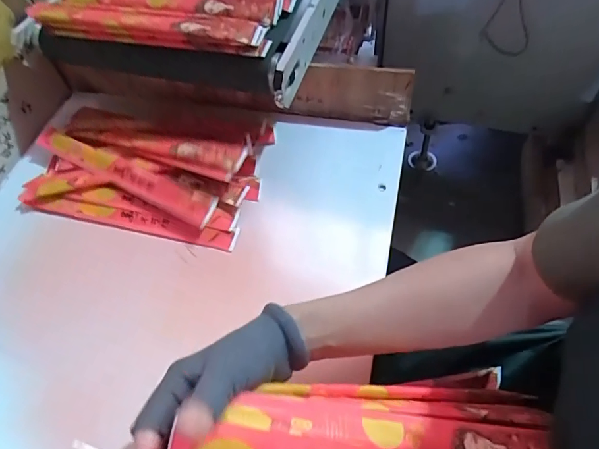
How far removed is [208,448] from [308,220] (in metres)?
0.468

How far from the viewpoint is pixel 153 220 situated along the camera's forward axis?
504 mm

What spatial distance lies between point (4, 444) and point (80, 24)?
0.442 metres

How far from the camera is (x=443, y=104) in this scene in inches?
43.84

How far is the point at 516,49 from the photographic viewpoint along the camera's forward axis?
38.44 inches

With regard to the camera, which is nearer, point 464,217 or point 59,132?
point 59,132

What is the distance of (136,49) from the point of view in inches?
20.35

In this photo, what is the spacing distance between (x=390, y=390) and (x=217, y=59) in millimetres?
385

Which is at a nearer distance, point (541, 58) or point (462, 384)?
point (462, 384)

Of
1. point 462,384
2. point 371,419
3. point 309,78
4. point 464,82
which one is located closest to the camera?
point 371,419

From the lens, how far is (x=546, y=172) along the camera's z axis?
97.1 centimetres

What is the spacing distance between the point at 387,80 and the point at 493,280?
0.970ft

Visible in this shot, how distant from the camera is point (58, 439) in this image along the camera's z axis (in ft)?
1.423

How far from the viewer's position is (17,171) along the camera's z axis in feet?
1.881

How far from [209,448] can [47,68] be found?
1.810ft

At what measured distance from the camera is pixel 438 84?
1033mm

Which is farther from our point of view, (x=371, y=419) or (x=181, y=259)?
(x=181, y=259)

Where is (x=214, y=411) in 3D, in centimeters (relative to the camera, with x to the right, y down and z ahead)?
(-5.1, 11.3, 26.7)

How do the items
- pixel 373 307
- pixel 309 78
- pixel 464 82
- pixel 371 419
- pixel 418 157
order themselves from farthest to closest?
pixel 418 157 → pixel 464 82 → pixel 309 78 → pixel 373 307 → pixel 371 419

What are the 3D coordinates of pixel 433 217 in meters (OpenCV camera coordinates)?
(0.344, -0.018, 1.128)

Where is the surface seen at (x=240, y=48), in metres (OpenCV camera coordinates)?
(-0.062, -0.184, 0.461)

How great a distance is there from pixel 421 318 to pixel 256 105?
354 mm

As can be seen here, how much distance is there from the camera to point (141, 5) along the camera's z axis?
0.510 m
